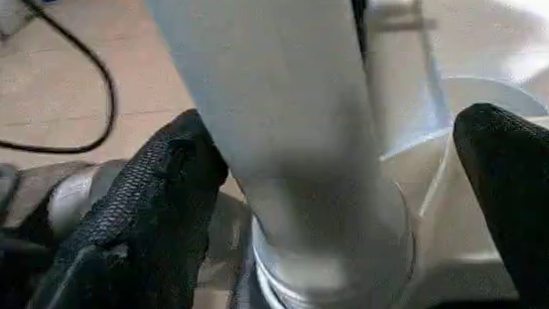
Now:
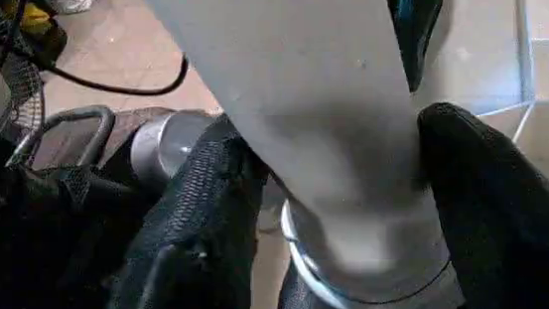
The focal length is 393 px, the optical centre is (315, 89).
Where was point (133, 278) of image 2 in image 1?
on the gripper
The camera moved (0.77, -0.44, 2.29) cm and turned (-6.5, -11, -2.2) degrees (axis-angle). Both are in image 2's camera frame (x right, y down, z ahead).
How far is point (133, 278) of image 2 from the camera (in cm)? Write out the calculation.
Same point in image 1: it moves with the camera, so can't triangulate
Estimated depth ≈ 6.2 cm
